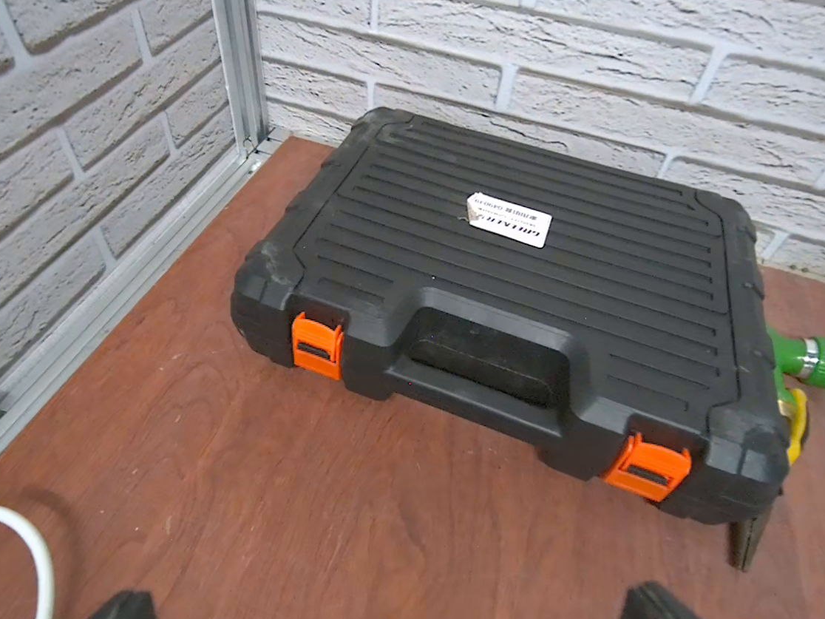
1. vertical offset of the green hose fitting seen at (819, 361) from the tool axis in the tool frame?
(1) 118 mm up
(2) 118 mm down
2
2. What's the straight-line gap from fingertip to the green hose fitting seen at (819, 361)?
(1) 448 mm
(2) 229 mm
1
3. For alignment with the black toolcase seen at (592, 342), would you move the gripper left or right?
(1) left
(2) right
2
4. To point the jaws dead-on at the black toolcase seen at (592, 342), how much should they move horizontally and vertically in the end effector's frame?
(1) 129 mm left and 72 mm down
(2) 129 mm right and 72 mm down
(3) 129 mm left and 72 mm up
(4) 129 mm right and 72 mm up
2
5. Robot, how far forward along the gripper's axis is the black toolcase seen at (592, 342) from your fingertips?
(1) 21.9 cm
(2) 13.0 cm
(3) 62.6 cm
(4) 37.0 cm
1
